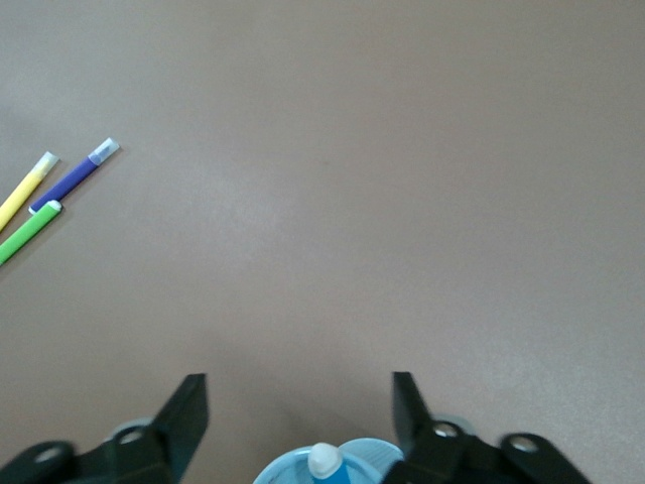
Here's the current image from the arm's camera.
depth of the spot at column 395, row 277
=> 30.3 centimetres
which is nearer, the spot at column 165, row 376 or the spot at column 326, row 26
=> the spot at column 165, row 376
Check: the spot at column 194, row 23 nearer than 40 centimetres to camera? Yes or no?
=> no
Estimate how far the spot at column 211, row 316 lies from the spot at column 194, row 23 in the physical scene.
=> 41.5 centimetres
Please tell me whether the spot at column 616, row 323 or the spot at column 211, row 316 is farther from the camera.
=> the spot at column 211, row 316
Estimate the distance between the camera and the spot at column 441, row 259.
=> 29.7 centimetres
